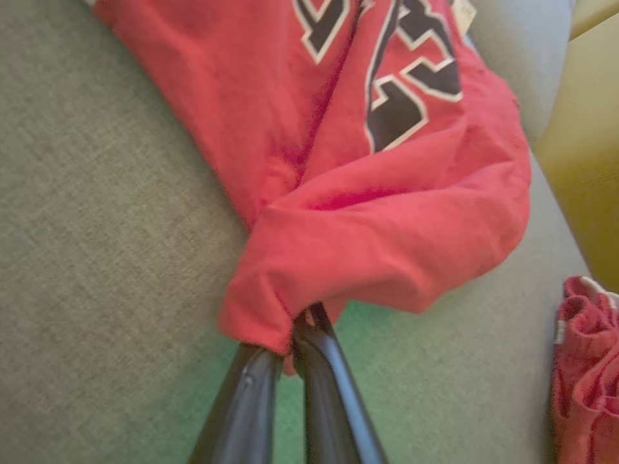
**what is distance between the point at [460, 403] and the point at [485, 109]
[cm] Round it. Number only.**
16

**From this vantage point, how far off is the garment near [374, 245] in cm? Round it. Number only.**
10

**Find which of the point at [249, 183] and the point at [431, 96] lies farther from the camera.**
point at [431, 96]

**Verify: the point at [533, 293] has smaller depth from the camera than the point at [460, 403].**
no

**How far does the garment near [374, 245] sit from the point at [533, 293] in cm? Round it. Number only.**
19

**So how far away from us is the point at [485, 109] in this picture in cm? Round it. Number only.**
19

